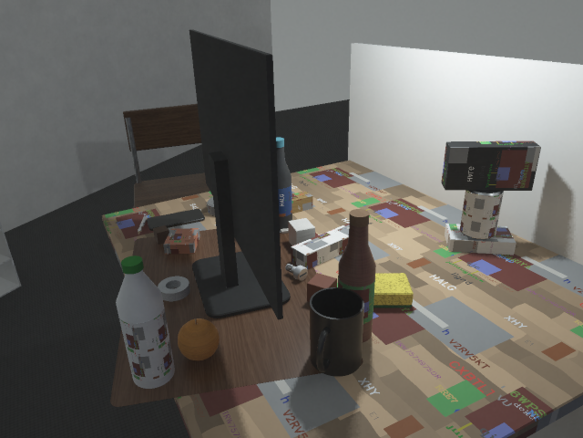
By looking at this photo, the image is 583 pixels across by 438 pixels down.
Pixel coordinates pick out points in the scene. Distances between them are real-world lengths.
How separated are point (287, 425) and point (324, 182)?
0.933 meters

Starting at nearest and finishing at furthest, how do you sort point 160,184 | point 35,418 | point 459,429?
point 459,429 → point 35,418 → point 160,184

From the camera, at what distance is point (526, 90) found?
103.6 centimetres

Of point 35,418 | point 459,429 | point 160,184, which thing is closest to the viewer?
point 459,429

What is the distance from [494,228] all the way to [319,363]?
1.883 ft

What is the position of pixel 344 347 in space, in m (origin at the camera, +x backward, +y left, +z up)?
(-0.713, -0.080, -0.193)

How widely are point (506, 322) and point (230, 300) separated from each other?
19.73 inches

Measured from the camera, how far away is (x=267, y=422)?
2.157 feet

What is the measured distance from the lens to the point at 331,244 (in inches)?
40.99

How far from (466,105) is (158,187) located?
170.1 cm

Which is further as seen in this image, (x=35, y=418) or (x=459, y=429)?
(x=35, y=418)

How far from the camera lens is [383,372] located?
2.442 ft

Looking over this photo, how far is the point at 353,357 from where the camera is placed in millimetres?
730

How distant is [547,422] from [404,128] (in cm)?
89.5

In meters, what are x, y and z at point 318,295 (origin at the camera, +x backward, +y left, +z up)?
(-0.754, -0.042, -0.122)

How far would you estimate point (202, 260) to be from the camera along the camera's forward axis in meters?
1.044

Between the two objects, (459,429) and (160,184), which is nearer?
(459,429)

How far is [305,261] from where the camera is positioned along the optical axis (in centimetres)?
100.6

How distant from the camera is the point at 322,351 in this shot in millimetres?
679

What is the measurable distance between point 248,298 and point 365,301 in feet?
0.814

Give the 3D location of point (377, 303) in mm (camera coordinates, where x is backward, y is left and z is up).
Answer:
(-889, -160, -158)

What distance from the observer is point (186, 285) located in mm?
939
